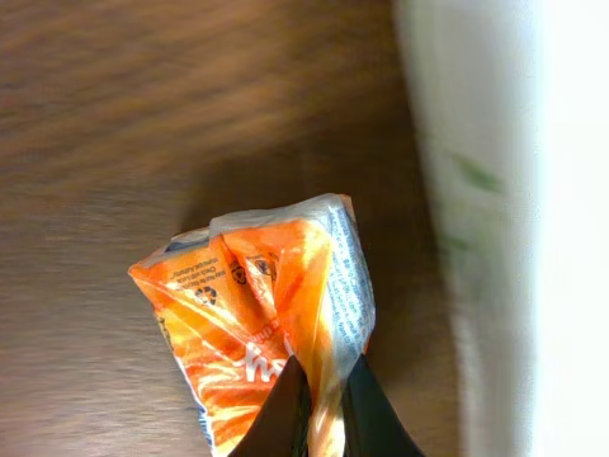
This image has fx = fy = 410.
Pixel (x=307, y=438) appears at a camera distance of 8.0 centimetres.
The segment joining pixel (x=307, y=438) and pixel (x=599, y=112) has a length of 10.2 centimetres.
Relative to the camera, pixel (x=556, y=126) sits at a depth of 9.9 centimetres.
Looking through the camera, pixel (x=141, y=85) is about 10.5 centimetres away.
